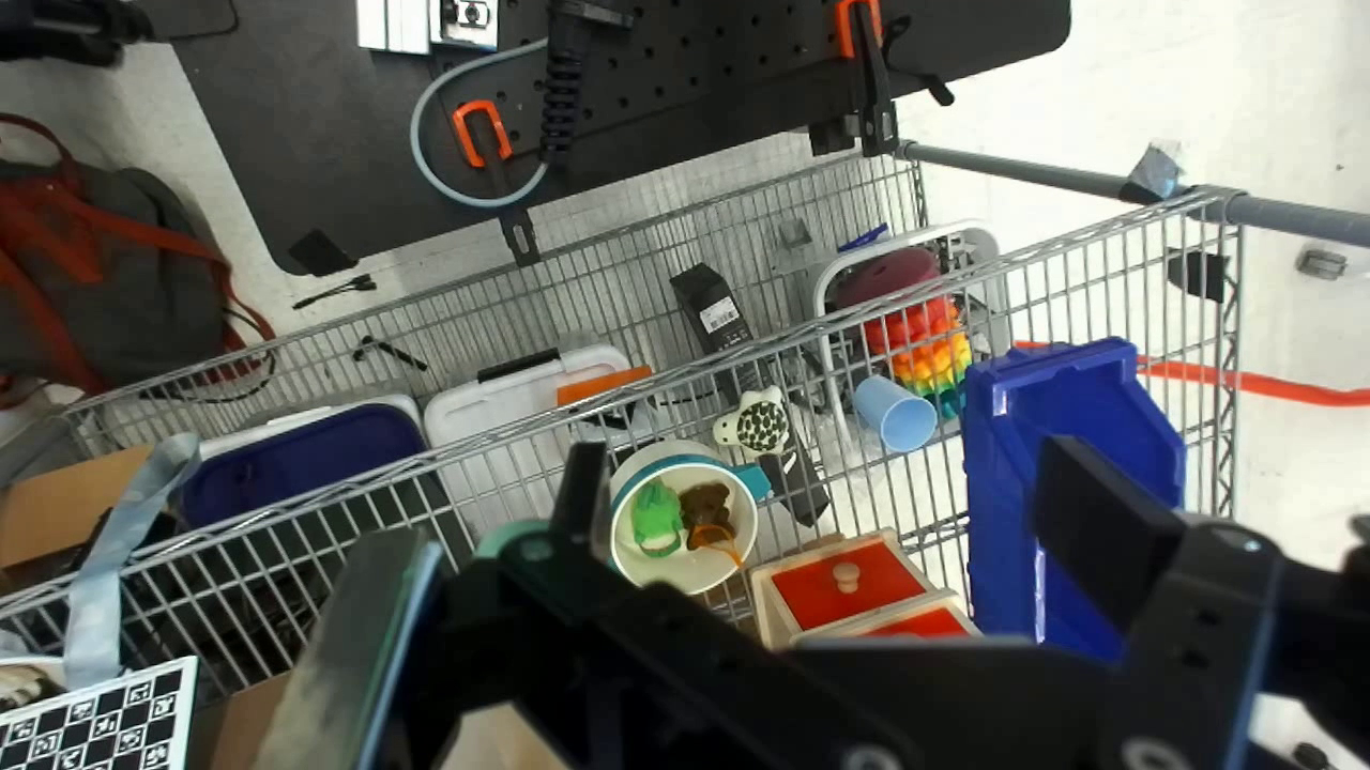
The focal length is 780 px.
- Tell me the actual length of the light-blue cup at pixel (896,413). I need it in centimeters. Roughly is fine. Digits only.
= 8
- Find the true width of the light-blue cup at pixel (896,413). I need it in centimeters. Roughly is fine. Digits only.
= 4
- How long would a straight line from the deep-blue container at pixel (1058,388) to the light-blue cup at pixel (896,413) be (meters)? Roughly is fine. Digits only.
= 0.16
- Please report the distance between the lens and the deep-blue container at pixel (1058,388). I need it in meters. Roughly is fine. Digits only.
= 0.72
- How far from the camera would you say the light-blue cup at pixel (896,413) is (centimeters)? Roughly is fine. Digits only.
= 68
